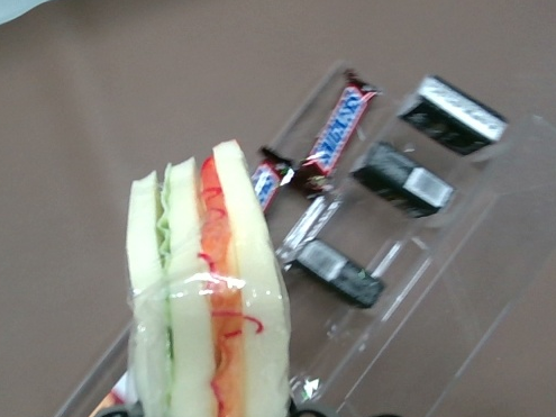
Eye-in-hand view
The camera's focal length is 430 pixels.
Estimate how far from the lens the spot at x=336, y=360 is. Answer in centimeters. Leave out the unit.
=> 46.8
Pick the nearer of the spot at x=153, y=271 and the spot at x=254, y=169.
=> spot at x=153, y=271
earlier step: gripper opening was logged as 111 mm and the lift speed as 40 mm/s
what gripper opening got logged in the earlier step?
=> the gripper opening was logged as 111 mm.
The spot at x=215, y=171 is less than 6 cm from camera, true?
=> No
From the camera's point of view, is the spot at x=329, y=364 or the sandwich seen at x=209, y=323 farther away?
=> spot at x=329, y=364
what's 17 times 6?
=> it's 102
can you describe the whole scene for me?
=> a wrapped sandwich with pale bread and green and orange-red layers is up close at the lower left. behind it, a clear plastic container holds snickers bars and a few small dark wrapped pieces. it all sits over a plain brown surface, and the picture is a bit blurry.
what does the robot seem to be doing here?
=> packing or unpacking food items
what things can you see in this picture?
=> there's a wrapped sandwich, a couple of snickers bars, some small dark wrapped pieces and a clear plastic tray on a brown surface.
